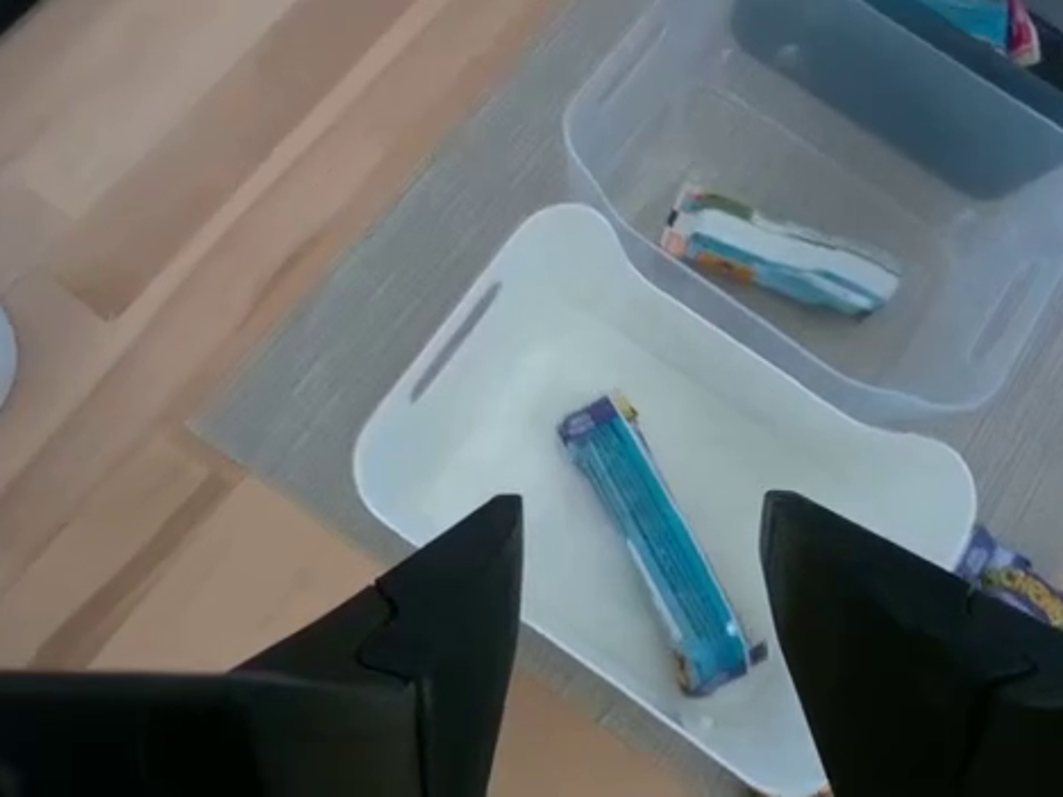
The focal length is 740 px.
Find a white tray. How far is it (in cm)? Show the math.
Pixel: (562, 332)
Edge pixels: (564, 649), (758, 358)
Size in the image = sqrt((758 - 564)^2 + (649 - 358)^2) = 350 px
Real size: about 15.0 cm
Depth = focal length * real size / size in the image = 740 * 15.0 / 350 = 31.7 cm
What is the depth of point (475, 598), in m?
0.079
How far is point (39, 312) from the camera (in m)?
0.333
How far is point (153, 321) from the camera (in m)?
0.338
